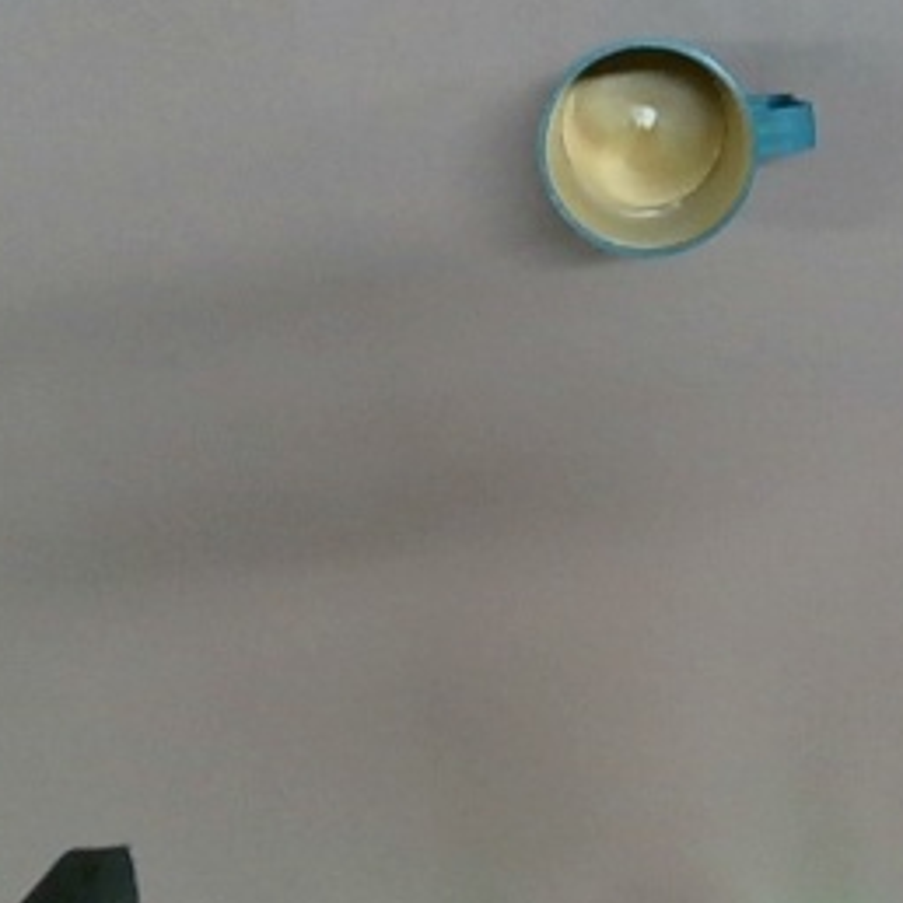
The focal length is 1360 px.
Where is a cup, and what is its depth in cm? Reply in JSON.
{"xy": [656, 138], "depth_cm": 59.4}
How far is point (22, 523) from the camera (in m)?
0.65
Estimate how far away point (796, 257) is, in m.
0.61
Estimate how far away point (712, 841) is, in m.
0.69
